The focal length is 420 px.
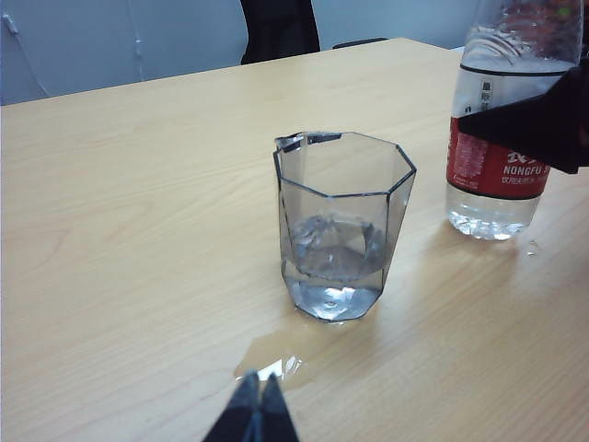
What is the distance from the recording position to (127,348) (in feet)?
0.84

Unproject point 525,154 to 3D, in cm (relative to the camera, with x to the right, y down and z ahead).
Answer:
(14.4, -4.4, 27.1)

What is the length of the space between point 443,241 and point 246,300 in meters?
0.17

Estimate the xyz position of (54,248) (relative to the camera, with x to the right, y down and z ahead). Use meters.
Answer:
(-0.198, 0.021, 0.335)

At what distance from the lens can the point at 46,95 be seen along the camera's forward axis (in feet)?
5.32

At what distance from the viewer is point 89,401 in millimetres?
229

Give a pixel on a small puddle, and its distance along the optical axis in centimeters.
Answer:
(277, 350), 25.5 centimeters

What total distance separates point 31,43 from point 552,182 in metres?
1.76

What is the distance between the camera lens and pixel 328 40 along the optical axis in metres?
2.13

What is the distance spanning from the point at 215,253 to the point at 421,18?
247.1cm

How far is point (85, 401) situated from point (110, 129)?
1.269ft

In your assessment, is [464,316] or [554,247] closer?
[464,316]

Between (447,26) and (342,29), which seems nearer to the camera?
(342,29)

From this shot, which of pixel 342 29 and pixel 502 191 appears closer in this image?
pixel 502 191

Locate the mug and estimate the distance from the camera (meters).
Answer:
(340, 231), 0.227 meters

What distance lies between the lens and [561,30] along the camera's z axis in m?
0.24

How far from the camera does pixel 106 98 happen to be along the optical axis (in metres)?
0.62

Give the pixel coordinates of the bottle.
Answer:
(478, 167)

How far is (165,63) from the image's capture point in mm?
1798

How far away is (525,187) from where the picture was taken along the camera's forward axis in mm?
293

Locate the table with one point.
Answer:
(139,203)
